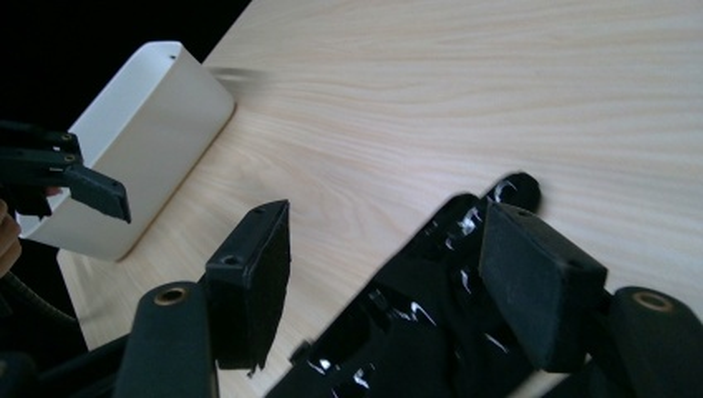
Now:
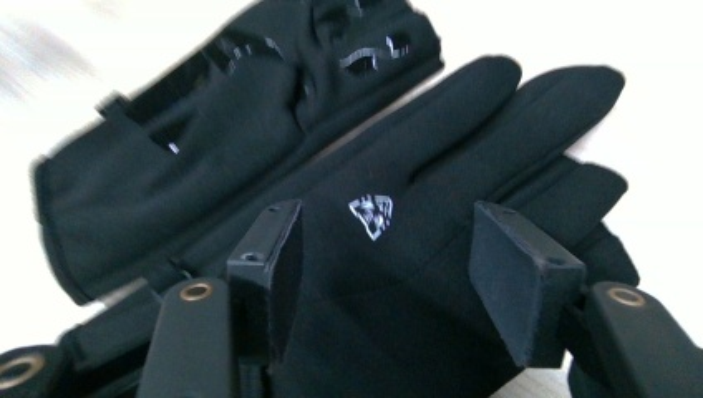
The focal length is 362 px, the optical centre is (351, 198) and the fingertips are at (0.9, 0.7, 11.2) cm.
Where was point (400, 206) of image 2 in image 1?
out of view
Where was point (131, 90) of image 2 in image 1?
[314, 336]
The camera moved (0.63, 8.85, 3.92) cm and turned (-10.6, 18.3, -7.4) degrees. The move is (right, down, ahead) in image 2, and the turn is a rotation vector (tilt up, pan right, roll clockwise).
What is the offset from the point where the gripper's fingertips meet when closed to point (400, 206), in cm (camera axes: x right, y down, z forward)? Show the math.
In image 1: out of view, so can't triangulate
Depth by eye: about 11.2 cm
Right of the camera = (x - centre x) * depth / focal length = (400 - 351) * 11.2 / 362 = 1.5 cm
Down from the camera = (y - centre y) * depth / focal length = (206 - 198) * 11.2 / 362 = 0.2 cm
From the fingertips = (right, down, depth) - fingertips = (1.5, 0.2, 11.2) - (0.9, 0.7, 11.2) = (0.6, -0.5, 0.0) cm
Is that point where the fingertips would close? yes
